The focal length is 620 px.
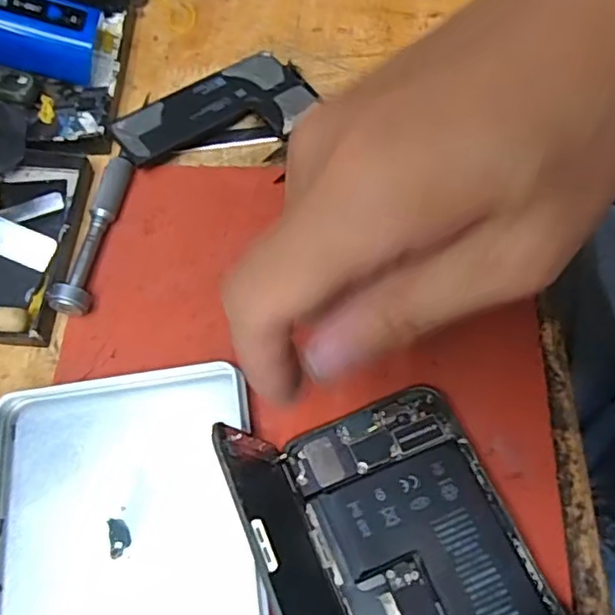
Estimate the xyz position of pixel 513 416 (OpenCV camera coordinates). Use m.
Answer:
(0.082, 0.043, 0.251)

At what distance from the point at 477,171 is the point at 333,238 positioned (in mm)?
36

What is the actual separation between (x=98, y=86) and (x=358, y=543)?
267 mm

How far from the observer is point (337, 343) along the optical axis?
17.3 centimetres

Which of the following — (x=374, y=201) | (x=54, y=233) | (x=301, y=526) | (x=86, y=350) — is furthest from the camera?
(x=54, y=233)

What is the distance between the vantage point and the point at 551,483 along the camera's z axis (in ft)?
0.794

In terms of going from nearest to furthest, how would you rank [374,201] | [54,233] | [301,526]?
[374,201] < [301,526] < [54,233]

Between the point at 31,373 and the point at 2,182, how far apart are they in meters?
0.104

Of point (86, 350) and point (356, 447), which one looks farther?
point (86, 350)

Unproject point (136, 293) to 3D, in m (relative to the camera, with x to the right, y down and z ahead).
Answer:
(-0.078, -0.006, 0.278)

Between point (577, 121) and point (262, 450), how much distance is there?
153 mm

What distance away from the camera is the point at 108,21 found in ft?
1.135

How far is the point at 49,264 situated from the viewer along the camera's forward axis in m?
0.280

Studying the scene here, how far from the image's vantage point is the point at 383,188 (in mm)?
141

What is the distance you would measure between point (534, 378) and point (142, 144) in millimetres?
206

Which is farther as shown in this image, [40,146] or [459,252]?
[40,146]

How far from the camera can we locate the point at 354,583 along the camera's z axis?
0.222m

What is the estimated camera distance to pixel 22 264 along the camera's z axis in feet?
0.909

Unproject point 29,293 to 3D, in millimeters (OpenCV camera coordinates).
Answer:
(-125, -6, 272)

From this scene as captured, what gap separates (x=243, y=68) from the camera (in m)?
0.326

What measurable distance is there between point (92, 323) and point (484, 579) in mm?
188

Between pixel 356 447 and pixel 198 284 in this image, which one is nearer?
pixel 356 447

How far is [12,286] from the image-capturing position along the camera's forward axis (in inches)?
10.73
